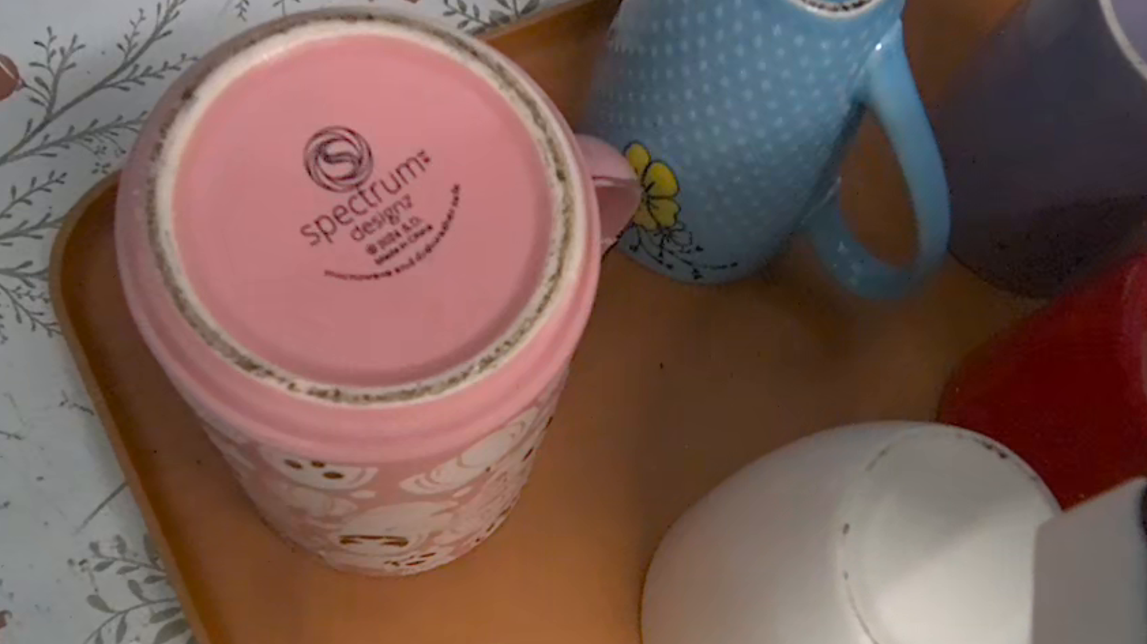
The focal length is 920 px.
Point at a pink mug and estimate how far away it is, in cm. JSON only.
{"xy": [373, 214], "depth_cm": 16.7}
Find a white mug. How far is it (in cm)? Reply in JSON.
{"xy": [837, 588], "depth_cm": 18.6}
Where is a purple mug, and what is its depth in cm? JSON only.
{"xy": [1136, 89], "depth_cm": 24.8}
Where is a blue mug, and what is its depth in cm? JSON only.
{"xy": [755, 44], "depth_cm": 21.9}
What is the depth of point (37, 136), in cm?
27.9
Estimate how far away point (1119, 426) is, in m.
0.232
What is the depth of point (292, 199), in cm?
16.4
